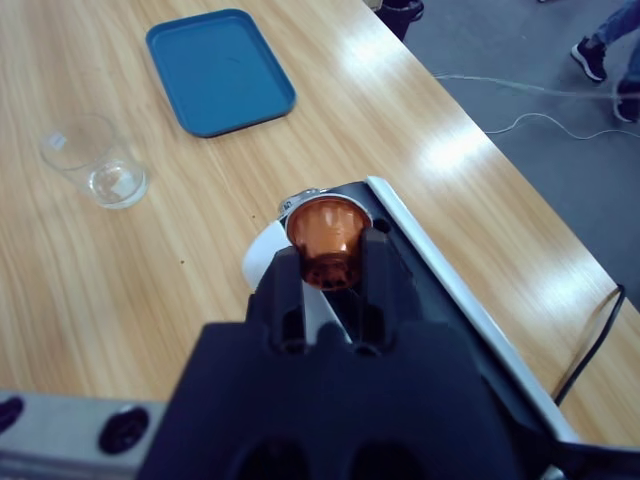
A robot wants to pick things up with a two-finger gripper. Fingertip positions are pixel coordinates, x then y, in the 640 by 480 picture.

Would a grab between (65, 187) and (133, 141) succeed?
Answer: Yes

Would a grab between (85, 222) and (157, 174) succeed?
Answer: No

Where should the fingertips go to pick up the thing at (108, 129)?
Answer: [[65, 187], [133, 142]]

